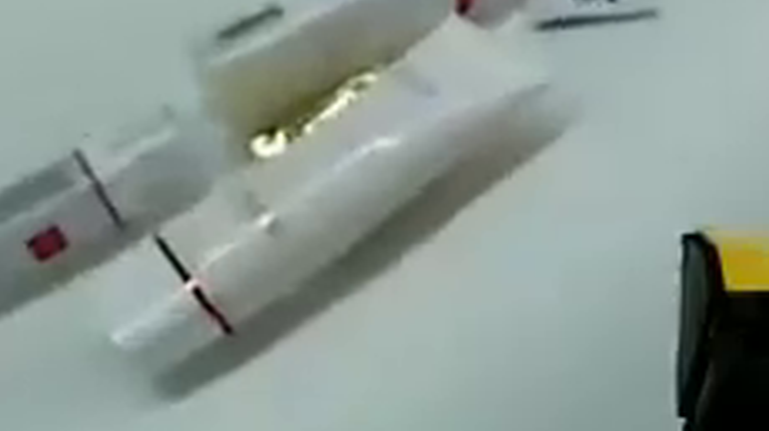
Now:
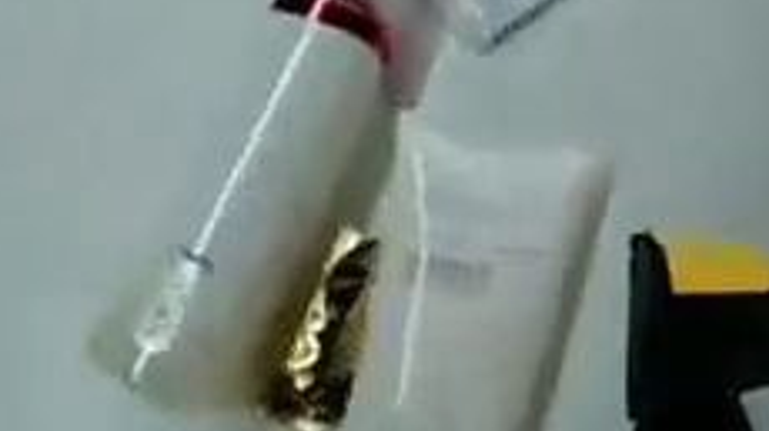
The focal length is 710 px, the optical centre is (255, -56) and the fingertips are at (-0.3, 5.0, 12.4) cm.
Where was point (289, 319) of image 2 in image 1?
[305, 93]
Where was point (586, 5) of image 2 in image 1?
[630, 29]
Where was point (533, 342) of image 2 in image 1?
[443, 148]
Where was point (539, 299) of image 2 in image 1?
[457, 123]
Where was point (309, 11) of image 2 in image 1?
out of view
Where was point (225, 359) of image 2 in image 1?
[246, 95]
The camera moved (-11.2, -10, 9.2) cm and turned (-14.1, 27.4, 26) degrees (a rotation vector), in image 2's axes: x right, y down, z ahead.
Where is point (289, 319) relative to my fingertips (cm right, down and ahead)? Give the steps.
In image 1: (305, 93)
Lens distortion: too large to triangulate
Depth by eye: about 18.6 cm
Right of the camera: about 1.0 cm
Down from the camera: about 10.9 cm
Offset = (right, down, depth) - fingertips = (1.0, 10.9, 18.6) - (-0.3, 5.0, 12.4) = (1.3, 5.9, 6.2) cm
Between the fingers? no
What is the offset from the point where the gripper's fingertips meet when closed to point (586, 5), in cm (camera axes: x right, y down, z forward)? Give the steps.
In image 1: (630, 29)
Lens distortion: noticeable, but triangulation still works here
With the camera's turn undone = (630, 29) rotated by (14.1, -27.4, -26) degrees = (234, -228)
Parallax in x = 234 - 586 = -352 px
Pixels from centre = 234 - 255 = -21 px
Depth = (focal length * move right - pixels from centre * move ahead) / parallax = (710 * (-11.2) - (-21) * 9.2) / (-352) = (-7952 - (-193.2)) / (-352) = -7758.8 / (-352) = 22.0 cm
Right of the camera: about 11.1 cm
Down from the camera: about 2.0 cm
Offset = (right, down, depth) - fingertips = (11.1, 2.0, 22.0) - (-0.3, 5.0, 12.4) = (11.4, -3.0, 9.6) cm
Between the fingers? no
